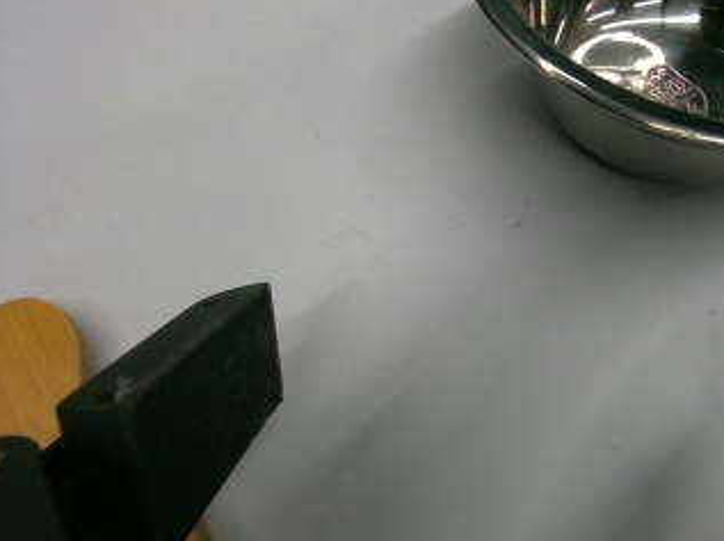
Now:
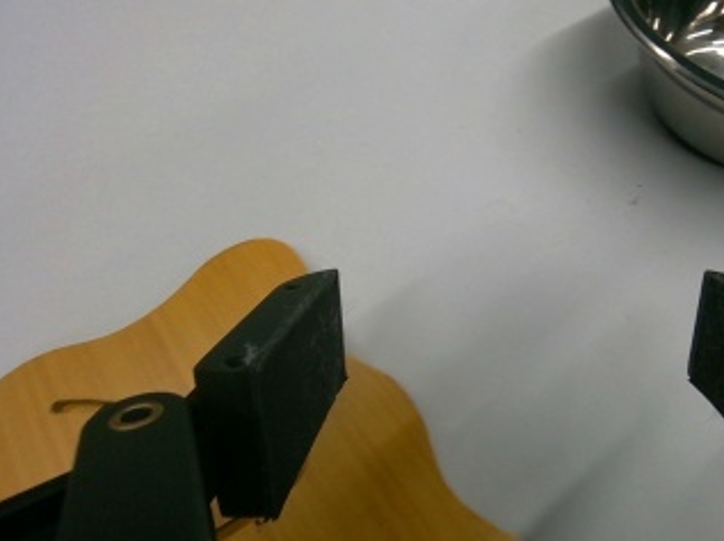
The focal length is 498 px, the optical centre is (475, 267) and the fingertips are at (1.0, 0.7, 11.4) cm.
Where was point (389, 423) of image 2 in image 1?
out of view
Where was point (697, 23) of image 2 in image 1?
[596, 4]
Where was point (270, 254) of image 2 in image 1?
[30, 321]
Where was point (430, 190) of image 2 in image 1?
[267, 220]
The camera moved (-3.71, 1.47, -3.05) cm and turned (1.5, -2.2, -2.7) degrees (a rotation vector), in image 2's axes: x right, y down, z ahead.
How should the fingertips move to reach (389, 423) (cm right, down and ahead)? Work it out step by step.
Match in image 1: out of view, so can't triangulate
Depth ~ 12.2 cm
Right of the camera = (x - centre x) * depth / focal length = (389 - 475) * 12.2 / 498 = -2.1 cm
Down from the camera = (y - centre y) * depth / focal length = (423 - 267) * 12.2 / 498 = 3.8 cm
From the fingertips = (right, down, depth) - fingertips = (-2.1, 3.8, 12.2) - (1.0, 0.7, 11.4) = (-3.1, 3.1, 0.8) cm
Between the fingers? no
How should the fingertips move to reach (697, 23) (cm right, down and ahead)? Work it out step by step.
Match in image 1: (596, 4)
Lens distortion: small
Without the rotation = (596, 4) rotated by (-1.5, 2.2, 2.7) degrees = (627, 24)
Disparity in x = 627 - 697 = -70 px
Pixels from centre = 627 - 475 = 152 px
Depth = (focal length * move right - pixels from centre * move ahead) / disparity = (498 * (-3.71) - 152 * (-3.05)) / (-70) = (-1847.58 - (-463.6)) / (-70) = -1383.98 / (-70) = 19.8 cm
Right of the camera = (x - centre x) * depth / focal length = (697 - 475) * 19.8 / 498 = 8.8 cm
Down from the camera = (y - centre y) * depth / focal length = (23 - 267) * 19.8 / 498 = -9.7 cm
From the fingertips = (right, down, depth) - fingertips = (8.8, -9.7, 19.8) - (1.0, 0.7, 11.4) = (7.8, -10.4, 8.4) cm
Between the fingers? no
